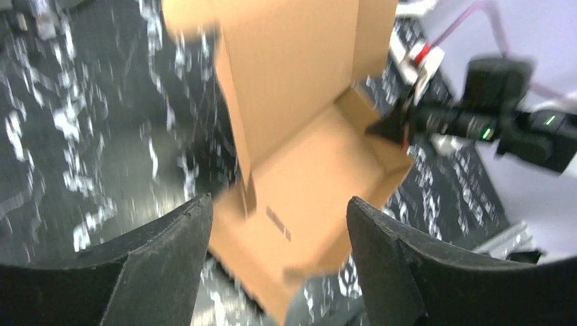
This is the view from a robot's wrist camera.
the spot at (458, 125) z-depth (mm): 420
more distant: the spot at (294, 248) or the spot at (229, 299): spot at (294, 248)
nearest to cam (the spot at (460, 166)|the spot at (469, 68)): spot at (469, 68)
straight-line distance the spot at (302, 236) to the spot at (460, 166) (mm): 471
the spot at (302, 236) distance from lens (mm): 464
